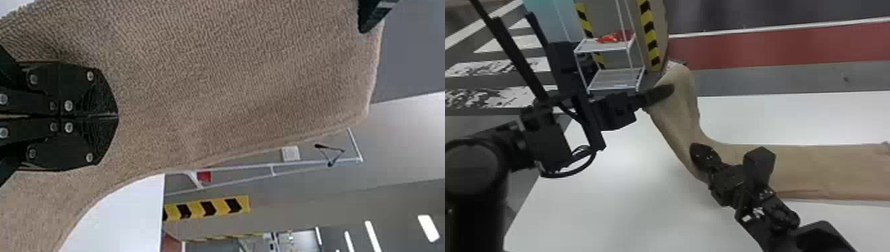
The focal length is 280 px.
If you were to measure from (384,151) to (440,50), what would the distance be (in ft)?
4.659

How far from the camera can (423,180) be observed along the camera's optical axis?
1854 millimetres

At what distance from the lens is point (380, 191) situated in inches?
77.33

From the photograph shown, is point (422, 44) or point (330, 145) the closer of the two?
point (330, 145)

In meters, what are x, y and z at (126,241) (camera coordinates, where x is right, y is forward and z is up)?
(-0.130, 0.378, -0.156)

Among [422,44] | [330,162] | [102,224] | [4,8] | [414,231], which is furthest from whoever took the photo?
[414,231]

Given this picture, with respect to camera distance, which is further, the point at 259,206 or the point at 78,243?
the point at 259,206

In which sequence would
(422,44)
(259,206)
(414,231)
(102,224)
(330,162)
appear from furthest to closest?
(414,231), (422,44), (259,206), (330,162), (102,224)

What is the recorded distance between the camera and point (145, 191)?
0.456 m

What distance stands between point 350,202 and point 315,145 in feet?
1.607

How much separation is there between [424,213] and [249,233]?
1.460m

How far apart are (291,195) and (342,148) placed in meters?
0.518

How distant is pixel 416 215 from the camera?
240.7cm

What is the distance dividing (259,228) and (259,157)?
2.276 feet

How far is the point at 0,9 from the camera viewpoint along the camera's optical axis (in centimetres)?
25.7

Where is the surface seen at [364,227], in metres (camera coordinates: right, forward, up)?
(3.113, 6.314, -2.212)

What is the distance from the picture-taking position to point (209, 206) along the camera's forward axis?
209.9 cm

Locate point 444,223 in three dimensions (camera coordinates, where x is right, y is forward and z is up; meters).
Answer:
(2.382, 3.126, -1.041)

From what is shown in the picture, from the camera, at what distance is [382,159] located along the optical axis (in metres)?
1.979

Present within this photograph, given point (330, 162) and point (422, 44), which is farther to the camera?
point (422, 44)

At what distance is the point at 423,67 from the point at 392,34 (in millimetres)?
664

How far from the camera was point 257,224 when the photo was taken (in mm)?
2408

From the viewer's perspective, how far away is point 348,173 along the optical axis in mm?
1984
